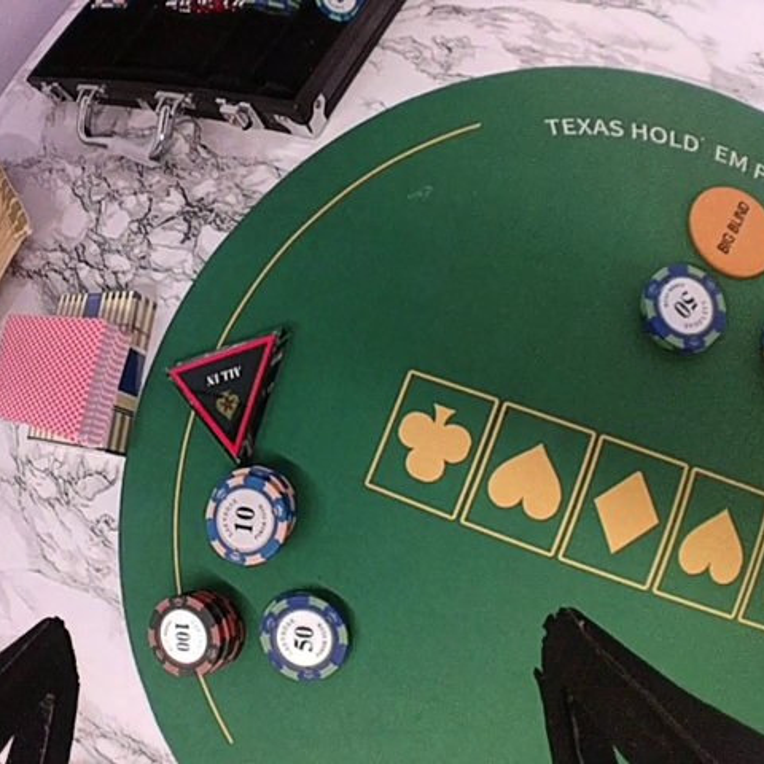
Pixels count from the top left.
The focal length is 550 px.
**Question:** If the dark red-edged triangle and the orange disc were both pushed leftward across the camera's view, which of the orange disc or the dark red-edged triangle would be in the lead?
**Answer:** the dark red-edged triangle

**Question:** If the robot clears objects from left to right in the image, which does it pick first, the orange disc or the dark red-edged triangle?
**Answer:** the dark red-edged triangle

